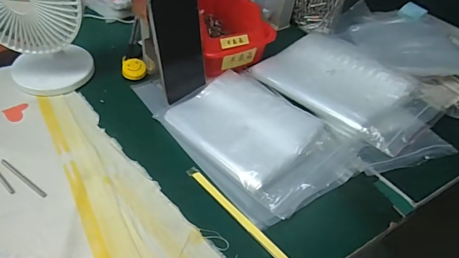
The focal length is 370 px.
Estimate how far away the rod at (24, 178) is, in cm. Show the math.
Edges: (1, 159), (46, 196)
Real size ≈ 7.8 cm
Apparent size = √((46 - 1)² + (196 - 159)²) = 58 px
Distance from the camera = focal length · real size / apparent size = 370 · 7.8 / 58 = 49.8 cm
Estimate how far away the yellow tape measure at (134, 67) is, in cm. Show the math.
Edges: (121, 69), (147, 69)
Real size ≈ 4.4 cm
Apparent size = 147 - 121 = 26 px
Distance from the camera = focal length · real size / apparent size = 370 · 4.4 / 26 = 62.6 cm
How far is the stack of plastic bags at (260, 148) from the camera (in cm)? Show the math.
Edges: (210, 81), (318, 197)
Real size ≈ 22.5 cm
Apparent size = √((318 - 210)² + (197 - 81)²) = 158 px
Distance from the camera = focal length · real size / apparent size = 370 · 22.5 / 158 = 52.7 cm
